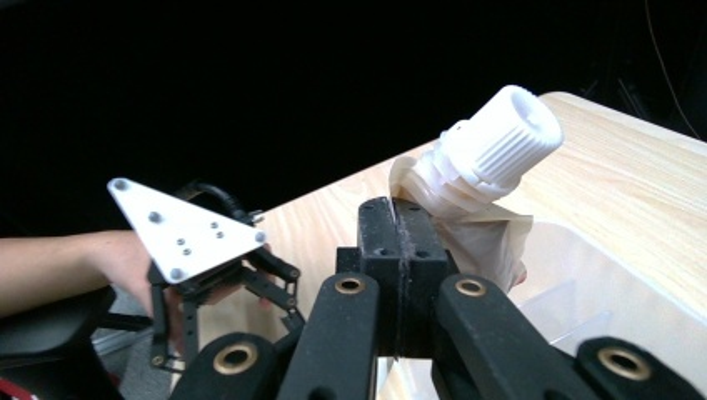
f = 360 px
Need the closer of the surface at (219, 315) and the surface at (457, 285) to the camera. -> The surface at (457, 285).
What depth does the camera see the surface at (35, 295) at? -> Approx. 13.7 inches.
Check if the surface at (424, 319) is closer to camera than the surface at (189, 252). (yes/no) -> Yes.
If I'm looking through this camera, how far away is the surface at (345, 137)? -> Approx. 40.6 inches.
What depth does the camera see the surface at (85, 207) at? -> Approx. 37.0 inches.
